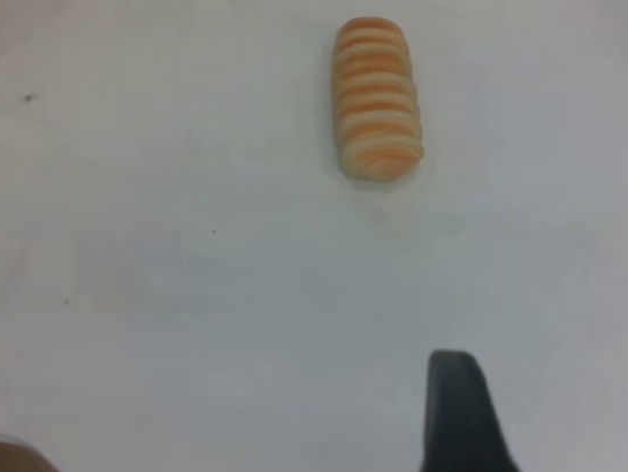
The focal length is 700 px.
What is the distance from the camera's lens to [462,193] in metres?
0.514

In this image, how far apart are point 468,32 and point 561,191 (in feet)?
0.545

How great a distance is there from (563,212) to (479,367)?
14.4 cm

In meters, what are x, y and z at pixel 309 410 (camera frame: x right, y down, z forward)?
(-0.002, 0.105, 0.424)

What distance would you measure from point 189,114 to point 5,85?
0.136 m

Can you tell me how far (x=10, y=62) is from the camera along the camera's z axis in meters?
0.531

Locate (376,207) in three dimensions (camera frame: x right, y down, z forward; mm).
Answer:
(45, -20, 501)

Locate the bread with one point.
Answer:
(375, 100)

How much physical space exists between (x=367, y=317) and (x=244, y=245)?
0.315 ft

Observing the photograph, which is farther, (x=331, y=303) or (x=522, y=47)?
(x=522, y=47)

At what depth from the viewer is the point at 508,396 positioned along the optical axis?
442 millimetres

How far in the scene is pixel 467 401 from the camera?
0.105m

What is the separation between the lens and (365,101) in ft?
1.640

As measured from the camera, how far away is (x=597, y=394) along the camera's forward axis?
448 millimetres

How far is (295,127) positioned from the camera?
529mm

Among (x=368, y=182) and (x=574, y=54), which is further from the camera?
(x=574, y=54)

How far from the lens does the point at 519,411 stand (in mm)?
437

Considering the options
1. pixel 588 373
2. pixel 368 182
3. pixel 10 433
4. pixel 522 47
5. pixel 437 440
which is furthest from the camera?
pixel 522 47
